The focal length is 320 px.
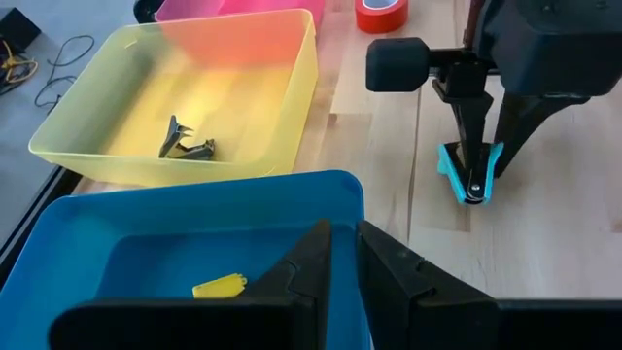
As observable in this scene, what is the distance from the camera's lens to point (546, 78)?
13.7cm

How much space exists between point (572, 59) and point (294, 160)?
0.682 feet

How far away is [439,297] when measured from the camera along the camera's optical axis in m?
0.06

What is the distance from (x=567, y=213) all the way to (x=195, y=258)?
0.937ft

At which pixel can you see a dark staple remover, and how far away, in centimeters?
[173, 141], 30.4 centimeters

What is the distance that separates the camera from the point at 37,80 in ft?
8.28

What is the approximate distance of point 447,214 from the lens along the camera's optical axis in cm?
23.7

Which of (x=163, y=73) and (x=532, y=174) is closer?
(x=532, y=174)

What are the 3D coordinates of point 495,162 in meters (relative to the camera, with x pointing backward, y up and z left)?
(-0.224, 0.011, -0.130)

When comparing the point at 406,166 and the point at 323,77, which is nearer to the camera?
the point at 406,166

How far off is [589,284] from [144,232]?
0.34 m

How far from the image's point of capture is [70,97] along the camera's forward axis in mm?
338

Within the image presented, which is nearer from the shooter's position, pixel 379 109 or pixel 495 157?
pixel 495 157

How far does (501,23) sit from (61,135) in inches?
15.77

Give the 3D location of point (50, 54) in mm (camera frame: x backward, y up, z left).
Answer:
(-2687, 1065, 2271)

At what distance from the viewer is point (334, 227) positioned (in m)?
0.25

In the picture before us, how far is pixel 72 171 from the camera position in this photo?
0.34 meters

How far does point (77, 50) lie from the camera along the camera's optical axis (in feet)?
8.60
